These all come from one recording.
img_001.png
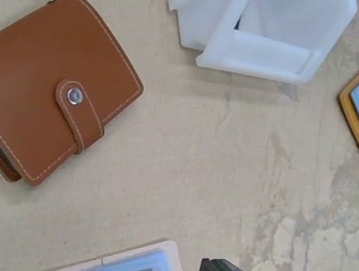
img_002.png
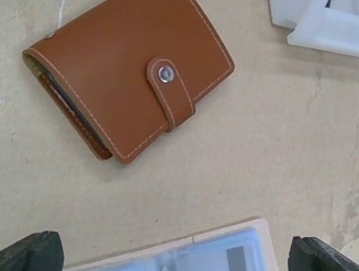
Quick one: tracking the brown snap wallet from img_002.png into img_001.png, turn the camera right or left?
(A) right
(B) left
(B)
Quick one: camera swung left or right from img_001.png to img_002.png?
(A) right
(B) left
(B)
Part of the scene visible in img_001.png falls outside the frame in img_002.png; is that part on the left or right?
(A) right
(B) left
(A)
